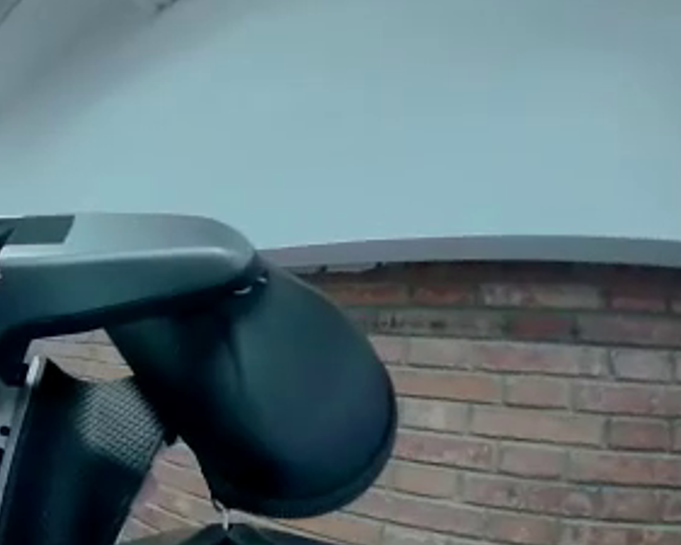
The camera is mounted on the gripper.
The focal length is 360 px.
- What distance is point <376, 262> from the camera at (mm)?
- 785 mm
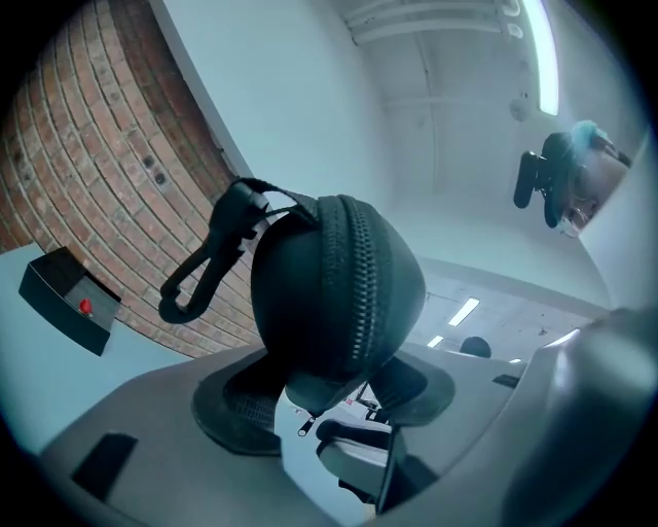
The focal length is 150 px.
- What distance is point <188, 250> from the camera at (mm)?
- 446 mm
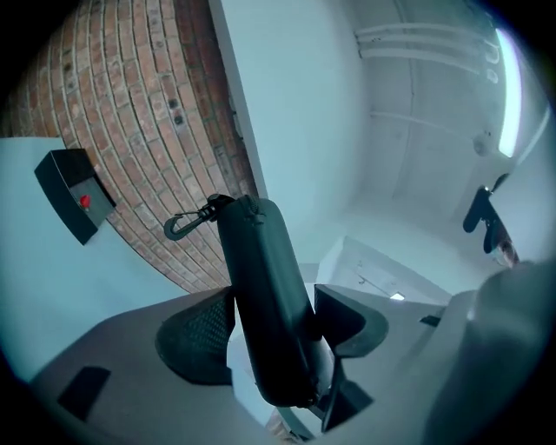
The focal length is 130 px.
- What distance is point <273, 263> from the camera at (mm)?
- 77 mm
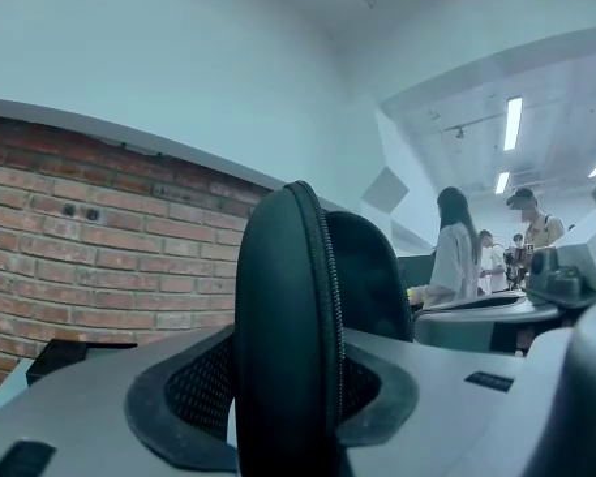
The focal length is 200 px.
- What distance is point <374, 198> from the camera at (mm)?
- 1135 mm
